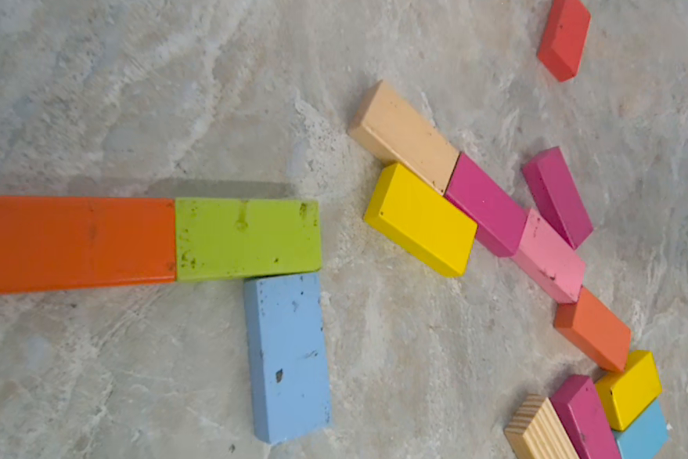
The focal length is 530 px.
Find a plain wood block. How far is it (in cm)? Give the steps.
Location: (390, 130)
Endpoints: (362, 104), (449, 178)
Size in the image = √((449 - 362)² + (178 - 104)²) = 114 px
True size ≈ 5.9 cm
Depth = focal length · true size / size in the image = 530 · 5.9 / 114 = 27.4 cm
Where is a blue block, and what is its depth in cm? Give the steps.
Location: (281, 300)
Endpoints: (249, 361), (326, 356)
Size in the image = √((326 - 249)² + (361 - 356)²) = 77 px
True size ≈ 3.0 cm
Depth = focal length · true size / size in the image = 530 · 3.0 / 77 = 20.6 cm
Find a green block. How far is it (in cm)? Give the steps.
Location: (234, 238)
Endpoints: (176, 239), (319, 233)
Size in the image = √((319 - 176)² + (239 - 233)²) = 143 px
True size ≈ 5.7 cm
Depth = focal length · true size / size in the image = 530 · 5.7 / 143 = 21.1 cm
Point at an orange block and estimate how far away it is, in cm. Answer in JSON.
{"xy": [41, 244], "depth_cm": 16.8}
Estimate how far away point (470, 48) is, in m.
0.328
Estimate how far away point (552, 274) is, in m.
0.316
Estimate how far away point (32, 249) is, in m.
0.167
